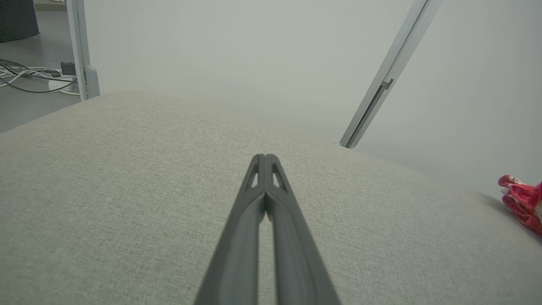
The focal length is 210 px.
What's the camera depth reading for point (284, 159) in inches?
~13.5 inches
Would you say point (196, 133) sits under 31 inches away from the camera? Answer yes or no.
yes
Where along the depth axis is point (81, 83), counting from the camera in inches?
~32.9 inches
